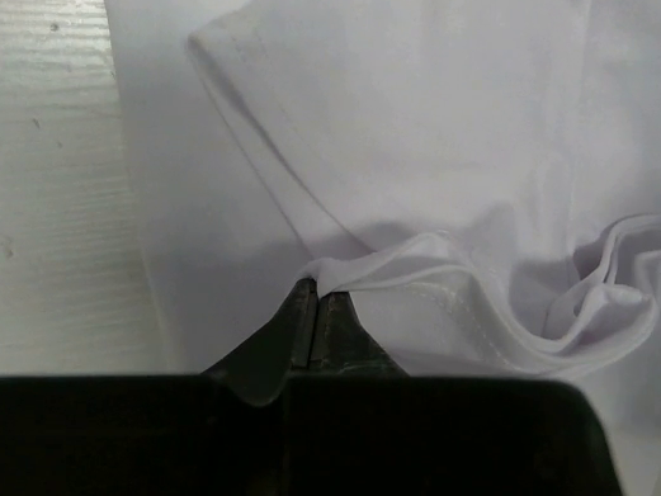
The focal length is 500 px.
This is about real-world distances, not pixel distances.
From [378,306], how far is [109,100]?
4.33 inches

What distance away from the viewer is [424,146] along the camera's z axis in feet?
0.58

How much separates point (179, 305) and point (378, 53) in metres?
0.11

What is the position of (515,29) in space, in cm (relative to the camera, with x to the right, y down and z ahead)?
(6.5, -7.7, 17.1)

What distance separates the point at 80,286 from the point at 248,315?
56 mm

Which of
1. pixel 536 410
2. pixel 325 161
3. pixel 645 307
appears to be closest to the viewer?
pixel 536 410

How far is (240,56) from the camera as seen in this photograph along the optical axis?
0.15 m

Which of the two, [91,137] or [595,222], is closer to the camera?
[91,137]

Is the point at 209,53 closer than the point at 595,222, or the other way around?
the point at 209,53

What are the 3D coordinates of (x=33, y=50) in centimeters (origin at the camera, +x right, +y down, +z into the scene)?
(-8.2, -5.5, 13.7)

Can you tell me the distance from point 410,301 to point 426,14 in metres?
0.10

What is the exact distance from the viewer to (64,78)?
0.463ft

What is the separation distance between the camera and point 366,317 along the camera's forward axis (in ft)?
0.59

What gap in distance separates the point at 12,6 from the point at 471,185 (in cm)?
15.4

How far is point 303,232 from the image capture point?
0.574ft

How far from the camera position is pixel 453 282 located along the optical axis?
0.598 ft

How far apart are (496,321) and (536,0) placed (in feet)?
0.38

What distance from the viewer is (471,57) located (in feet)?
0.56

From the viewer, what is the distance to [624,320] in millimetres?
203

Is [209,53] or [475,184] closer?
[209,53]

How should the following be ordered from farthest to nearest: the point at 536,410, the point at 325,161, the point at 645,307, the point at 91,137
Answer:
the point at 645,307 → the point at 325,161 → the point at 91,137 → the point at 536,410

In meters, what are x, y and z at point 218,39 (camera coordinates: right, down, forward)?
(-0.033, -0.062, 0.148)

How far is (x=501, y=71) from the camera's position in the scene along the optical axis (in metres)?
0.17
